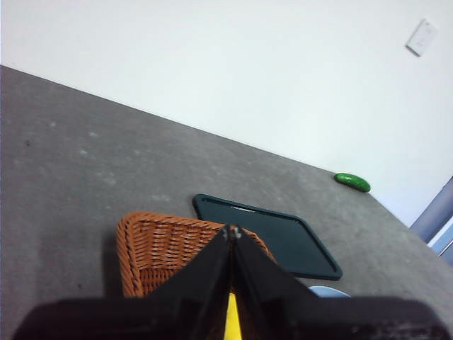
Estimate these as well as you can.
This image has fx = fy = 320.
Q: in the tool frame, how should the end effector translate to align with the brown wicker basket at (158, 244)?
=> That's 8.5 centimetres to the left and 13.8 centimetres down.
what depth is the brown wicker basket at
=> That's 37.1 centimetres.
